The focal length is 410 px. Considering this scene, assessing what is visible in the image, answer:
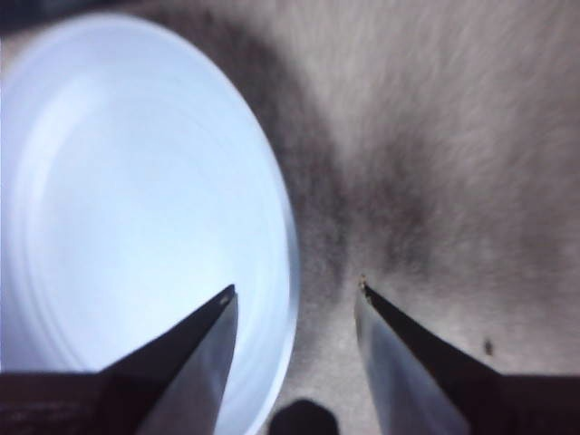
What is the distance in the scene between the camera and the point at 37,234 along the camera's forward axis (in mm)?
220

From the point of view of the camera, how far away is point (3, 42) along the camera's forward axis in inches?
9.62

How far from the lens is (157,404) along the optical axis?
72 millimetres

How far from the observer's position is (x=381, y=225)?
5.90 inches

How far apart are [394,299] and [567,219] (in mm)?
60

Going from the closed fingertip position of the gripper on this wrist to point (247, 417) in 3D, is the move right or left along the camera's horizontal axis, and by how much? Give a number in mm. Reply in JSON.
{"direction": "left", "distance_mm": 19}

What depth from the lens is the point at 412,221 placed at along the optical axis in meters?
0.145

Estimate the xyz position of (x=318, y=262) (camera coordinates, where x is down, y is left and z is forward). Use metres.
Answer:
(0.018, -0.008, 0.162)

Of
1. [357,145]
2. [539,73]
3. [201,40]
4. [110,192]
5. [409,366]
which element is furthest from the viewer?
[110,192]

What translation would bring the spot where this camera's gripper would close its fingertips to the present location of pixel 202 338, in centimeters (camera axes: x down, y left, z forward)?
(-0.2, 2.3, -3.0)

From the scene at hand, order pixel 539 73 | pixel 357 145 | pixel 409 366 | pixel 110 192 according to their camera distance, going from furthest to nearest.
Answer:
pixel 110 192, pixel 357 145, pixel 539 73, pixel 409 366

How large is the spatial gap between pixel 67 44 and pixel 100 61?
1.8cm

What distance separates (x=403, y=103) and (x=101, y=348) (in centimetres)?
18.0

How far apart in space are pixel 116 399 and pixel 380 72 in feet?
0.430

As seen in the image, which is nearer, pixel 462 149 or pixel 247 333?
pixel 462 149

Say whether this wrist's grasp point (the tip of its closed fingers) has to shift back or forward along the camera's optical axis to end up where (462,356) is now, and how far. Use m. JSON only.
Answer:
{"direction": "back", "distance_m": 0.036}

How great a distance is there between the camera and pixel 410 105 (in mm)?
144

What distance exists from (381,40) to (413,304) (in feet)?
0.313

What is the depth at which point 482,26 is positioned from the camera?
5.25 inches

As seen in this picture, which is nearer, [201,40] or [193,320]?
[193,320]

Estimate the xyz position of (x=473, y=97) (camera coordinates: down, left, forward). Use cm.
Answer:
(-3.9, -5.8, 13.5)

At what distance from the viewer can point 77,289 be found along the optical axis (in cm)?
21.2

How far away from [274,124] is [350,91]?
0.034 m

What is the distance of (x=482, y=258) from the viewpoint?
13.6 cm

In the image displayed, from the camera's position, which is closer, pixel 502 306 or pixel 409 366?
pixel 409 366

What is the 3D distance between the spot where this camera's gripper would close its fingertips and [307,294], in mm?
42

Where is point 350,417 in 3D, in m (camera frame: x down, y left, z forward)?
(0.078, -0.021, 0.160)
